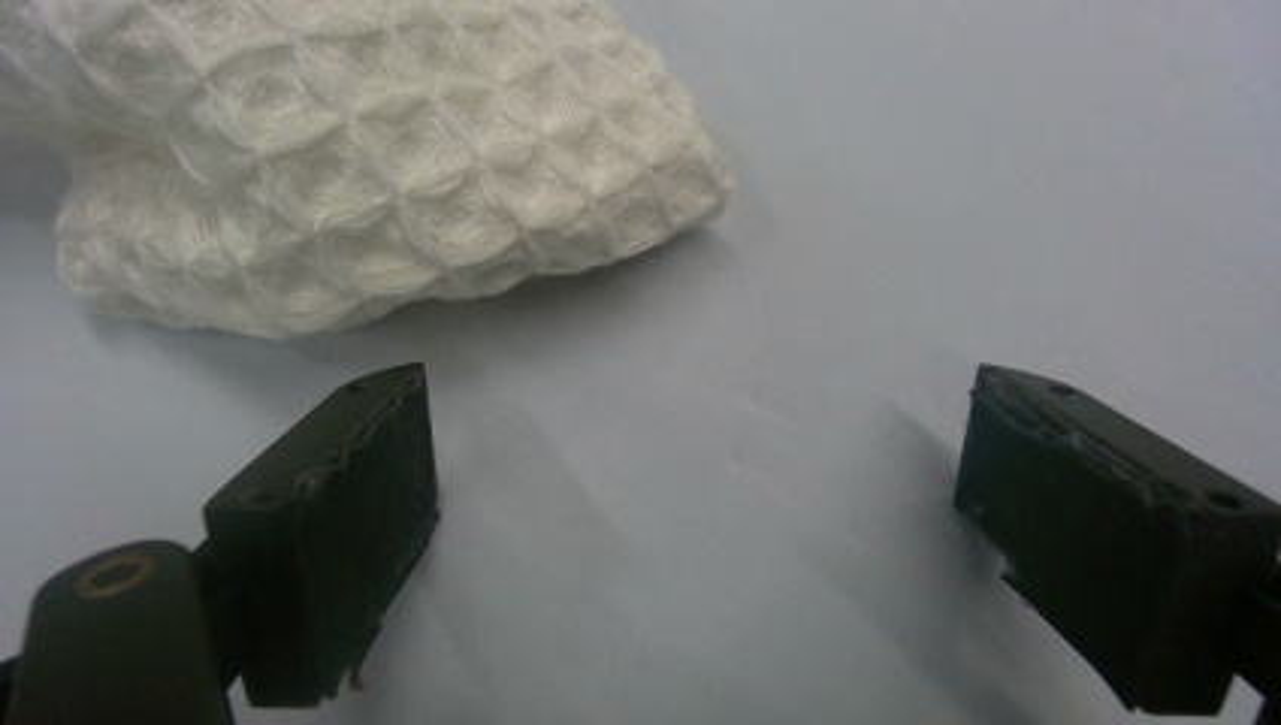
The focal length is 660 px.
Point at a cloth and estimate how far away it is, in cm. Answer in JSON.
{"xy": [376, 155], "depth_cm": 8.7}
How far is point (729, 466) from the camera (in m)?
0.105
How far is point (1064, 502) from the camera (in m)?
0.069
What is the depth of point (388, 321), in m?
0.116
